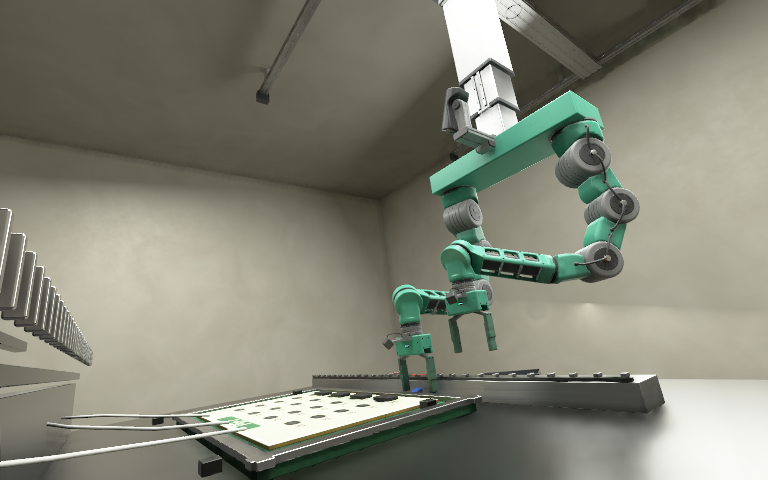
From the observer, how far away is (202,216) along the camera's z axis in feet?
9.89

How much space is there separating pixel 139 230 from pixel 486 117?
2679 millimetres

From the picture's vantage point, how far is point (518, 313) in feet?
8.90

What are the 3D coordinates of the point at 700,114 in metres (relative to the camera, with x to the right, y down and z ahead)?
(1.725, -0.684, 1.934)

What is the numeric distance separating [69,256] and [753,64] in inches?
164.30

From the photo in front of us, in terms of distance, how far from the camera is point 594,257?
3.066 ft

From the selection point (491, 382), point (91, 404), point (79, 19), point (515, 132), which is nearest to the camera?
point (491, 382)

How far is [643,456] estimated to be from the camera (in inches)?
16.84

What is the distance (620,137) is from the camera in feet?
7.35

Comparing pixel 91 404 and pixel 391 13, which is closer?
pixel 391 13

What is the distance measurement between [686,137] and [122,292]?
3720mm

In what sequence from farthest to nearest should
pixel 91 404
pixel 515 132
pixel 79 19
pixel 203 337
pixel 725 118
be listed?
pixel 203 337 → pixel 91 404 → pixel 725 118 → pixel 79 19 → pixel 515 132

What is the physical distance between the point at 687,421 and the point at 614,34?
8.047 ft

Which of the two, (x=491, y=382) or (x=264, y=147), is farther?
(x=264, y=147)

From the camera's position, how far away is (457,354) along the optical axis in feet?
10.37

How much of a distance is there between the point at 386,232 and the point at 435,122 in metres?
1.58

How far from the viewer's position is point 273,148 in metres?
2.94

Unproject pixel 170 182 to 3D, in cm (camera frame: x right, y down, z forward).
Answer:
(-177.0, -47.7, 294.3)

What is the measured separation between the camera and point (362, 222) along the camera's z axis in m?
4.03

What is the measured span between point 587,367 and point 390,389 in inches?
69.45

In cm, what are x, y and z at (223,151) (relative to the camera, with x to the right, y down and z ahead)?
(-131.1, -72.3, 290.0)

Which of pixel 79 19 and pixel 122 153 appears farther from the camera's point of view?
pixel 122 153

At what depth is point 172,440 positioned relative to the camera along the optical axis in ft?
1.82
